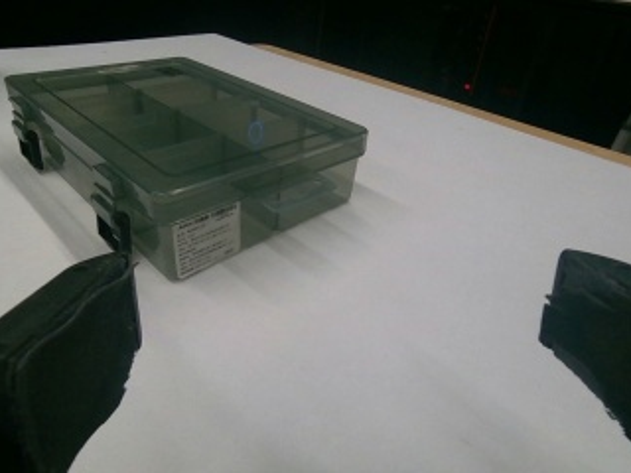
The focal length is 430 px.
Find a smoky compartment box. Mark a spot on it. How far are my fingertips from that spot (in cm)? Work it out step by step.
Where the fingertips would meet: pixel (336, 261), depth ≈ 11.2 cm
Smoky compartment box: pixel (168, 129), depth ≈ 26.0 cm
Ahead = object depth − fingertip depth = 26.0 − 11.2 = 14.8 cm
Right of the fingertips ≈ -9.1 cm
Down from the fingertips ≈ -7.2 cm
Straight-line distance = √(ahead² + right² + down²) = √(14.8² + (-9.1)² + (-7.2)²) = 18.8 cm
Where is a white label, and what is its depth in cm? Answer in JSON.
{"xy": [206, 233], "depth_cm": 19.0}
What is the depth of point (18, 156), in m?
0.283
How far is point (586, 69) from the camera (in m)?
1.400
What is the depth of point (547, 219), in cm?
26.8
